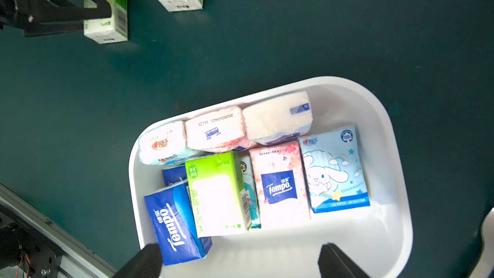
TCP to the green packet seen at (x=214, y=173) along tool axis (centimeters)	9.4
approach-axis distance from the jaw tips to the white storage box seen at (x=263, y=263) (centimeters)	7.5
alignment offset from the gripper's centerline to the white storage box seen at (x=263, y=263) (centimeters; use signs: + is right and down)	[2.9, 10.9]
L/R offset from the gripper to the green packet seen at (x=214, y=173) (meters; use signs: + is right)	-0.023
